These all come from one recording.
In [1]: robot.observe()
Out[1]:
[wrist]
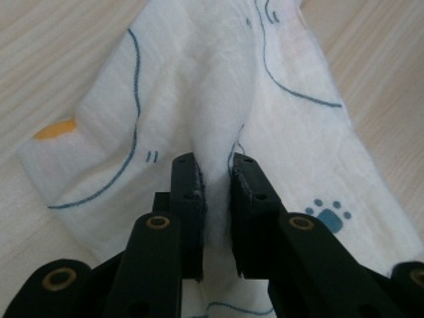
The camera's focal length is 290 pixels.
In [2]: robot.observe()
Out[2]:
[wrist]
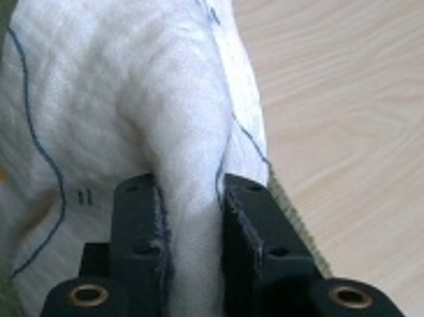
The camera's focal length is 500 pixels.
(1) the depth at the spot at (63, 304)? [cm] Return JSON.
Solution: {"estimate_cm": 6.6}
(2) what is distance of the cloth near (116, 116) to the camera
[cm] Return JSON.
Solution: {"estimate_cm": 11.7}
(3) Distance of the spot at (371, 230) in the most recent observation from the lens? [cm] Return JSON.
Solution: {"estimate_cm": 36.4}
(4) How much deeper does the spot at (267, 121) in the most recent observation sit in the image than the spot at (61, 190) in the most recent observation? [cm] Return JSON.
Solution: {"estimate_cm": 23.3}
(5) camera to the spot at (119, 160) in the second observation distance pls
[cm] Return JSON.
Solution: {"estimate_cm": 12.1}
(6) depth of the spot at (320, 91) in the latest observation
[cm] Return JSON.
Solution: {"estimate_cm": 40.1}
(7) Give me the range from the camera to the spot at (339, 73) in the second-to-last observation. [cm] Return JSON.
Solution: {"estimate_cm": 15.3}
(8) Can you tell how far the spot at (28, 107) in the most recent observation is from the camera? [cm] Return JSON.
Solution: {"estimate_cm": 12.7}
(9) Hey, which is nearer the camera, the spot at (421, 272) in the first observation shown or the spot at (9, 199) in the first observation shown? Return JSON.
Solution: {"estimate": "spot at (421, 272) in the first observation shown"}
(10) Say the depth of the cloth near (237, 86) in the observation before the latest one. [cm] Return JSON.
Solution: {"estimate_cm": 10.3}
